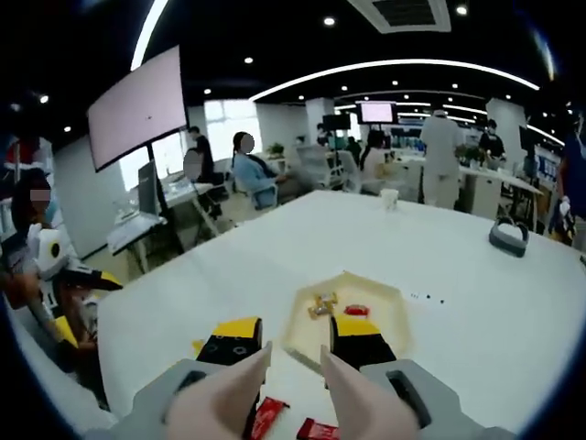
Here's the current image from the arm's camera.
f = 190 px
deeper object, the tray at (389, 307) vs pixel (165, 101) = pixel (165, 101)
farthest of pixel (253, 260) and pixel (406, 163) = pixel (406, 163)
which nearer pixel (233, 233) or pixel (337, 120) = pixel (233, 233)
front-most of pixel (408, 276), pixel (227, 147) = pixel (408, 276)
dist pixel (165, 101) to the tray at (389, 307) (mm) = 862
